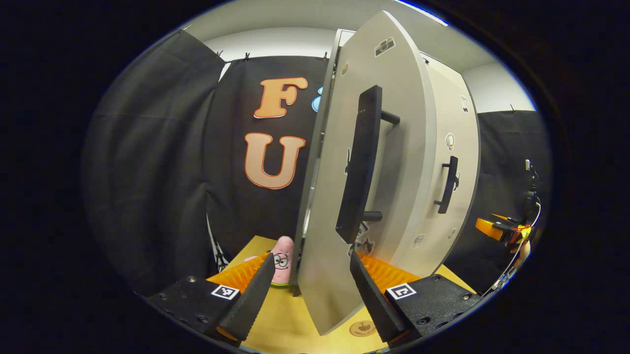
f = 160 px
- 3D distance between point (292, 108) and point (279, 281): 0.883 metres.
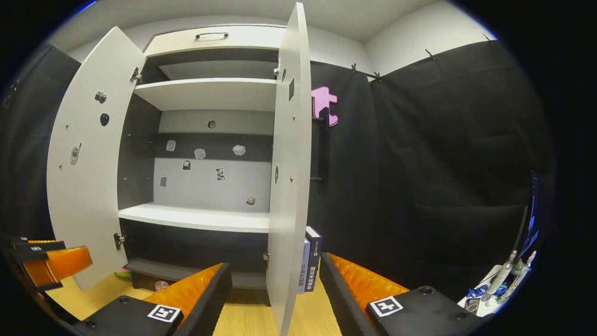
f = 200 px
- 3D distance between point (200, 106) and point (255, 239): 0.640 metres.
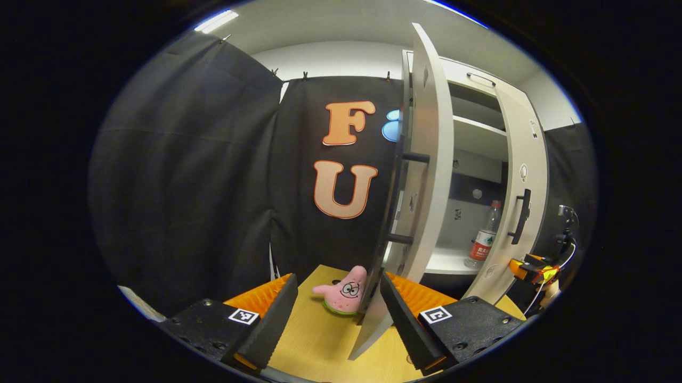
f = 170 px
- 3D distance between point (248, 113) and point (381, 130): 0.708 metres.
